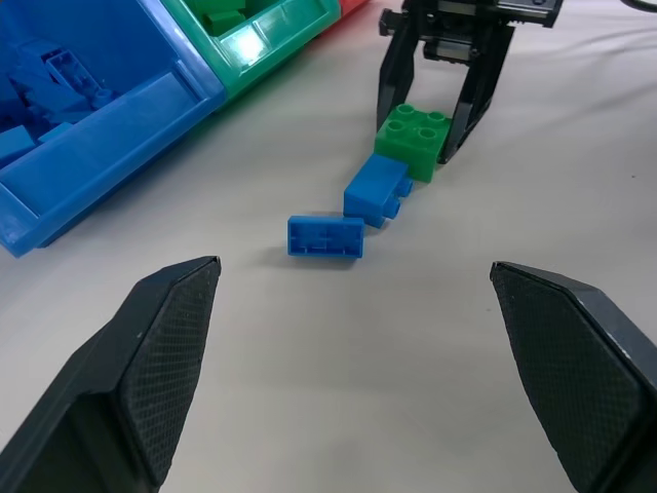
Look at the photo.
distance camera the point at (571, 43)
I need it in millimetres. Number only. 280
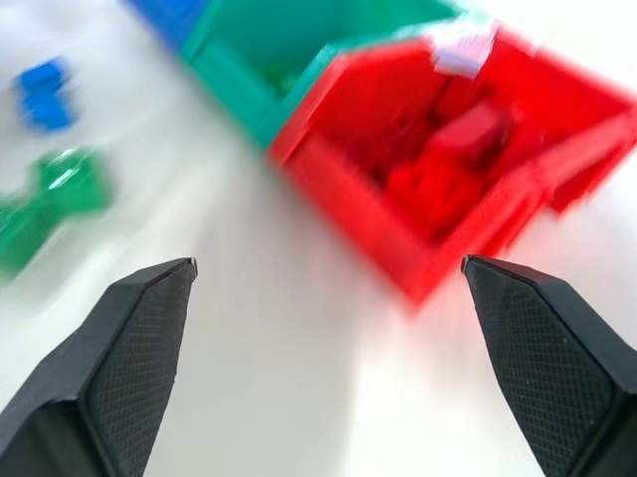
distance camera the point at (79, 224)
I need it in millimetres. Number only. 211
